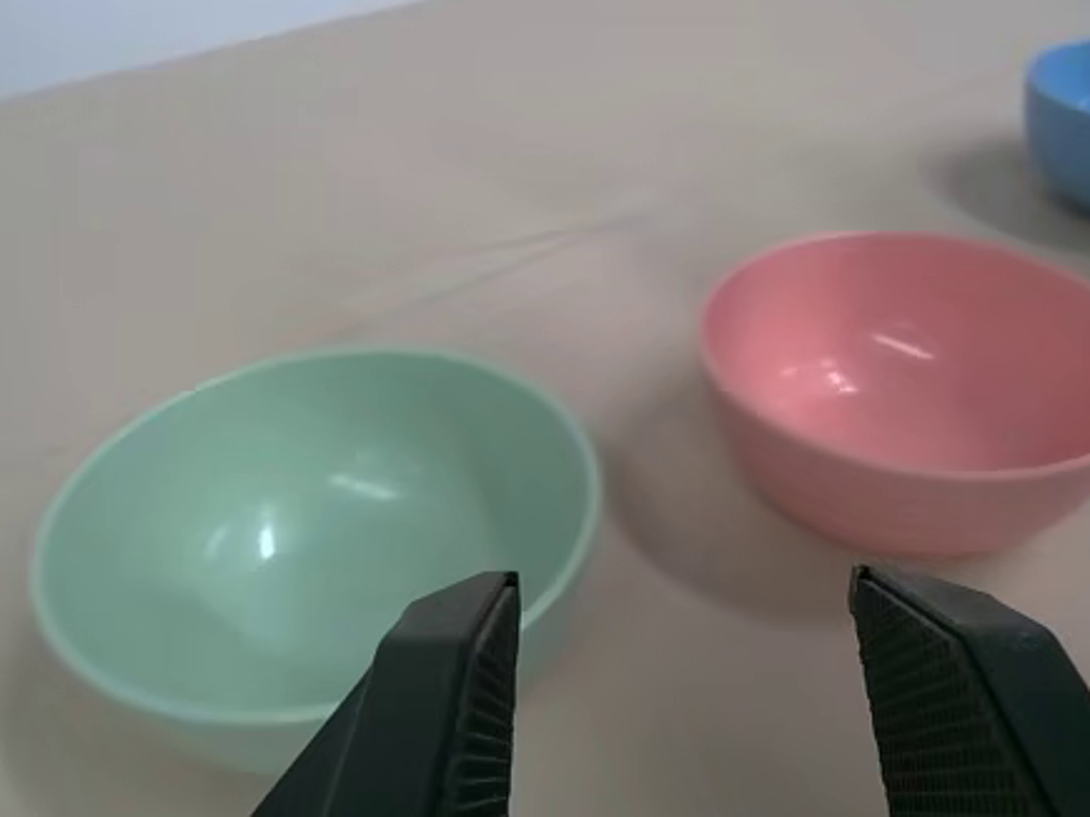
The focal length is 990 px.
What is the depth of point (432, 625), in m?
0.082
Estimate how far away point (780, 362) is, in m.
0.338
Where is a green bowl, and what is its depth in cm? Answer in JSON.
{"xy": [316, 540], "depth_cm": 29.4}
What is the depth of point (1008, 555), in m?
0.293
